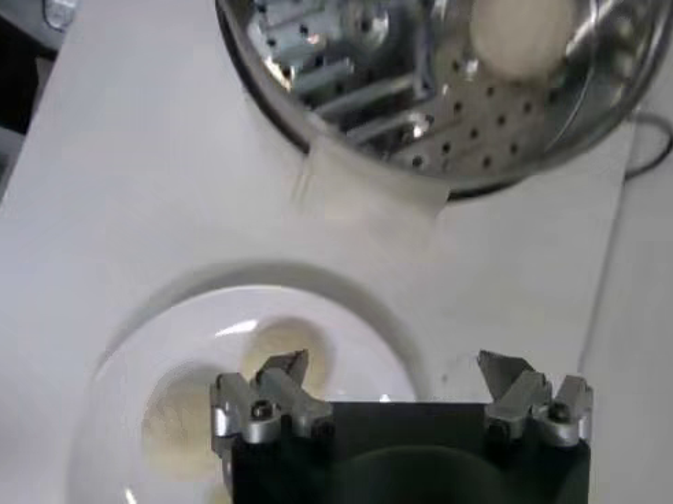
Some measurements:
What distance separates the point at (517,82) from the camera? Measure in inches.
12.9
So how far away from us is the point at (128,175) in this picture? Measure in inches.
17.0
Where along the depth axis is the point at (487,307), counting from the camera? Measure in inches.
18.1
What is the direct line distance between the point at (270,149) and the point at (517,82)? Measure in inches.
9.2
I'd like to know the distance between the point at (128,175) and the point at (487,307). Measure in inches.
14.7
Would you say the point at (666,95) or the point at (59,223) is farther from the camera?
point at (666,95)
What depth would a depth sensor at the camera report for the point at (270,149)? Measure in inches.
17.5
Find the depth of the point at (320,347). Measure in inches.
16.8
